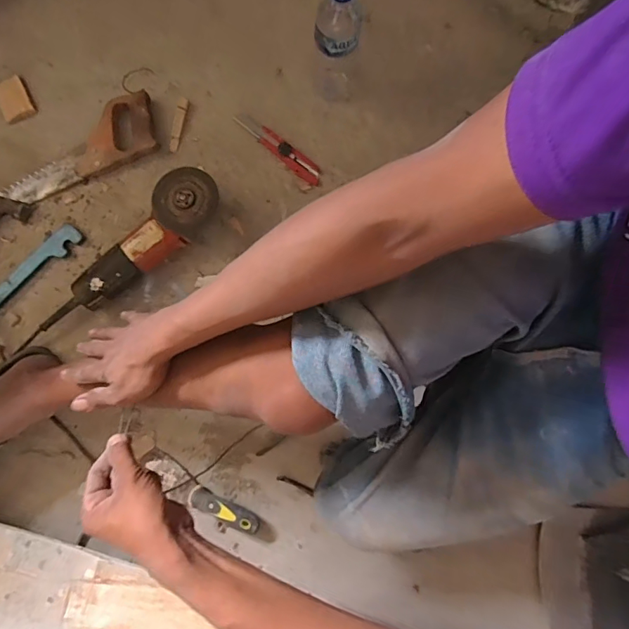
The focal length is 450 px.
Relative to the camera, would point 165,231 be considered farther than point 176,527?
Yes

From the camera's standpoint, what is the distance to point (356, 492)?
0.59 meters

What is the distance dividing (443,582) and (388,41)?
33.33 inches

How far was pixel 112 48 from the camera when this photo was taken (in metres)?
0.72

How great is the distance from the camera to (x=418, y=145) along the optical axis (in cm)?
76.3

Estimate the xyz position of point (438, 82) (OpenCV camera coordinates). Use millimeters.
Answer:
(210, -402, 762)

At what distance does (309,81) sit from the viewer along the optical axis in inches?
29.62

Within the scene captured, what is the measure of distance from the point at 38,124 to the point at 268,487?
2.324ft

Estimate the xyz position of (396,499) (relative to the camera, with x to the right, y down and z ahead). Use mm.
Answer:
(89, 205, 554)

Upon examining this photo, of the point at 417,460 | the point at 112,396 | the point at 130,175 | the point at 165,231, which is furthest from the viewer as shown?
the point at 130,175

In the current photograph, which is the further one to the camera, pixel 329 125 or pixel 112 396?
pixel 329 125

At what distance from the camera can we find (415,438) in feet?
1.79

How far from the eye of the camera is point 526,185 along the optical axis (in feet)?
0.73

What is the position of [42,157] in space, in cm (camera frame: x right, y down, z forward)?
(-46.8, -27.0, 71.0)

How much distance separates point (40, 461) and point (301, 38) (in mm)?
819

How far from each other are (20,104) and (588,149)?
0.84 m

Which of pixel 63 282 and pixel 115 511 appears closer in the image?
pixel 115 511

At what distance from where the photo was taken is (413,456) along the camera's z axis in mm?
544

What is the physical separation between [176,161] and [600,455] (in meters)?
0.69

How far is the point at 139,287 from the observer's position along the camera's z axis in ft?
2.34

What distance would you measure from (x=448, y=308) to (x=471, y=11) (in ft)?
2.20

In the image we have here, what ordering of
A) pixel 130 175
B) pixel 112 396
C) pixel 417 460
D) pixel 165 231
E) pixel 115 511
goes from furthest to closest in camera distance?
pixel 130 175 > pixel 165 231 > pixel 417 460 > pixel 112 396 > pixel 115 511

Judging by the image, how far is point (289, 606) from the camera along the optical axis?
37.7cm
